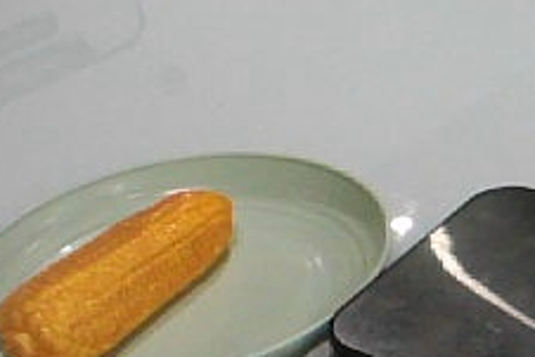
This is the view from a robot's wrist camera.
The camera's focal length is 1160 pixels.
If I pad the canvas so the corn ends up centred, which side needs the extra padding, left or right?
A. right
B. left
Answer: B
Which side edge of the frame is the corn farthest from: right or left?
A. left
B. right
Answer: B
